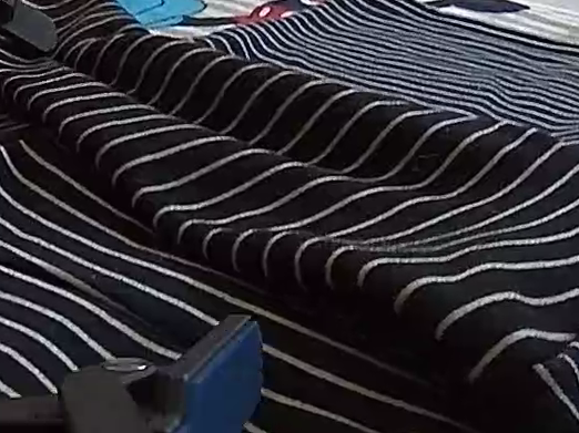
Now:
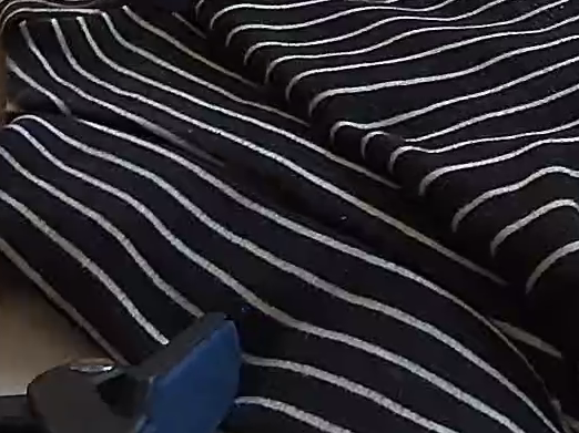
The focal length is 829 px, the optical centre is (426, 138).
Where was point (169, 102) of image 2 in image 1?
[69, 246]
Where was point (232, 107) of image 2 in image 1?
[130, 252]
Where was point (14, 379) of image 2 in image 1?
out of view
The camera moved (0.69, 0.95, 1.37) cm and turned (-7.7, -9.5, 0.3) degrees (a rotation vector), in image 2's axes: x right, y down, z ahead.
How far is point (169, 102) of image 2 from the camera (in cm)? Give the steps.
Match in image 1: (69, 246)
Lens distortion: too large to triangulate
Depth ≈ 22.0 cm
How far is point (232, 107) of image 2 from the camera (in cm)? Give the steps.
Match in image 1: (130, 252)
Lens distortion: too large to triangulate
Depth ≈ 22.1 cm
